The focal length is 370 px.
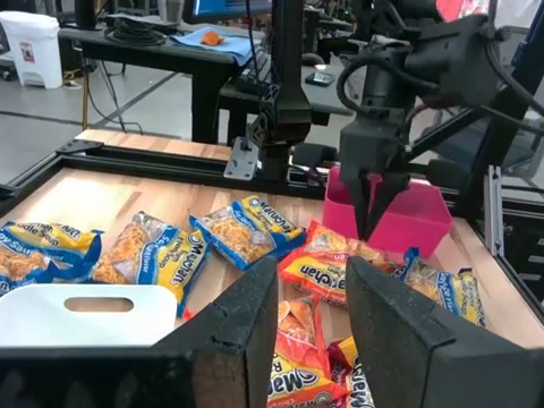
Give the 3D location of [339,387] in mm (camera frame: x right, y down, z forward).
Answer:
(58, 157, 310)

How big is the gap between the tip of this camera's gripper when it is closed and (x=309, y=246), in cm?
37.0

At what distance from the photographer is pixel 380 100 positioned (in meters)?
0.38

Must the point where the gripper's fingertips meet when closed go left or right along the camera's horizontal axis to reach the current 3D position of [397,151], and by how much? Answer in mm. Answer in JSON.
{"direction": "right", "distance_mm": 117}

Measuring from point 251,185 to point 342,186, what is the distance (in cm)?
17.1

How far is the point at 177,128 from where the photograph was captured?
3.12 meters

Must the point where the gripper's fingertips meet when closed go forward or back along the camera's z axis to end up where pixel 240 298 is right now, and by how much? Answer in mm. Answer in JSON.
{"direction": "back", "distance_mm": 33}

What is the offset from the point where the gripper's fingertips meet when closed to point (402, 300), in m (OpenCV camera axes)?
(0.014, 0.000, -0.035)

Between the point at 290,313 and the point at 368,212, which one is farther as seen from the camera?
the point at 368,212

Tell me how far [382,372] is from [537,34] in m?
0.62

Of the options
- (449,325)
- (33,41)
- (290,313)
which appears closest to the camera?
(449,325)

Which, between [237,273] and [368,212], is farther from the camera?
[237,273]

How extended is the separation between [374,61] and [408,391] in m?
0.37

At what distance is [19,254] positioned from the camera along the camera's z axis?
0.41 metres

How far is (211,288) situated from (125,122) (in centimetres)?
300.7

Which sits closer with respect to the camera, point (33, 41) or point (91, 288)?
point (91, 288)

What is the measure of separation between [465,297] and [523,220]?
0.34m

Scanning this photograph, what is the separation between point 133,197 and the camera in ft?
1.92

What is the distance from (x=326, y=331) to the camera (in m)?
0.40

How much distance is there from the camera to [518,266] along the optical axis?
0.69 meters

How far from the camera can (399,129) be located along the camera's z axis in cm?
36.0

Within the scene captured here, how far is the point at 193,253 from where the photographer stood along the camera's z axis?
1.483ft

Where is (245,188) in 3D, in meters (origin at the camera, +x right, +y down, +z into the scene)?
(-0.046, -0.027, 0.647)

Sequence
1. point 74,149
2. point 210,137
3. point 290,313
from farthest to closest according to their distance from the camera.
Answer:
point 210,137 > point 74,149 > point 290,313

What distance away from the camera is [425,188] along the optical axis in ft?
1.95

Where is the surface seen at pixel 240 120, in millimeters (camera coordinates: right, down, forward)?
(-85, -228, 1010)
